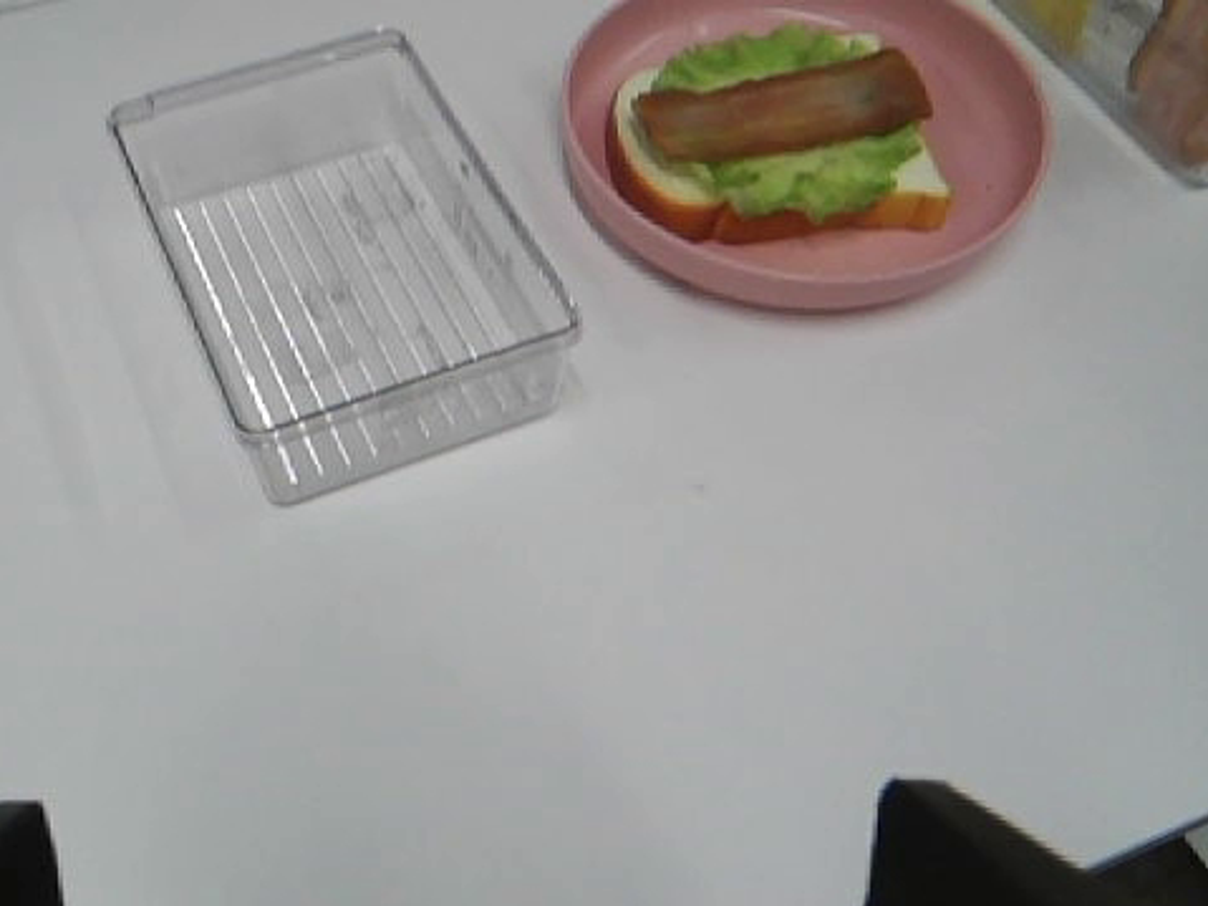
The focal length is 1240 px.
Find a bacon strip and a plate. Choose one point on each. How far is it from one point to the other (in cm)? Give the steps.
Bacon strip: at (851, 99), depth ≈ 53.4 cm
Plate: at (984, 127), depth ≈ 55.8 cm
Difference in the image plane ≈ 6.7 cm
Depth difference = 55.8 - 53.4 = 2.4 cm
Straight-line distance = sqrt(difference in the image plane^2 + depth difference^2) = sqrt(6.7^2 + 2.4^2) = 7.1 cm
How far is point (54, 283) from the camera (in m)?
0.532
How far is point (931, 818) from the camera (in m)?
0.108
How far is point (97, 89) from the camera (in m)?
0.600
